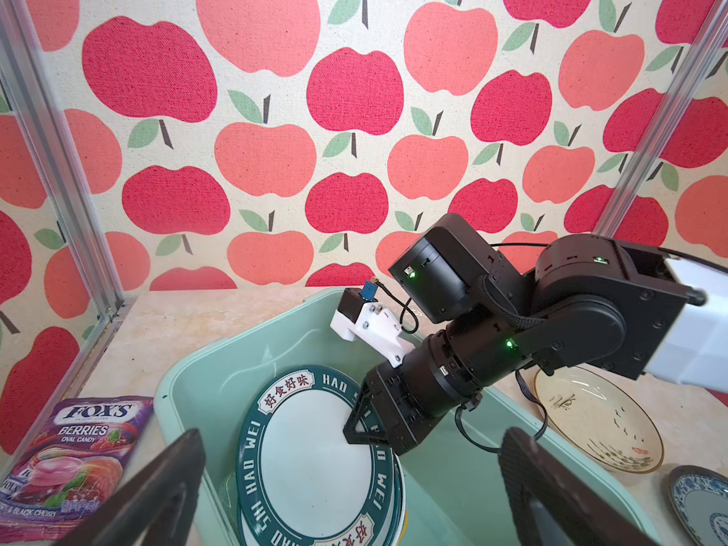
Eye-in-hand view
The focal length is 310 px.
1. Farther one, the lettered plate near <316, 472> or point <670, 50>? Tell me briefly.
That would be point <670, 50>.
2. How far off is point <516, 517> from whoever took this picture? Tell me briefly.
Around 8.9 centimetres.
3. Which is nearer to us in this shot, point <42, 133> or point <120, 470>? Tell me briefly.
Point <120, 470> sits closer.
